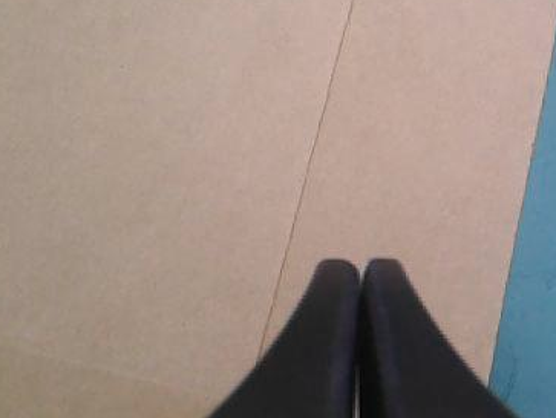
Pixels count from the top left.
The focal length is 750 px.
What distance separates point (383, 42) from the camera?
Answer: About 35.3 cm.
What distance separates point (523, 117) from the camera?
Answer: About 33.9 cm.
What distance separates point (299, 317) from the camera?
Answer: About 10.1 cm.
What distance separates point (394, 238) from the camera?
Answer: About 33.9 cm.
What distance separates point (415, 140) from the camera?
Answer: About 34.4 cm.
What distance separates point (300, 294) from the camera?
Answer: About 34.1 cm.
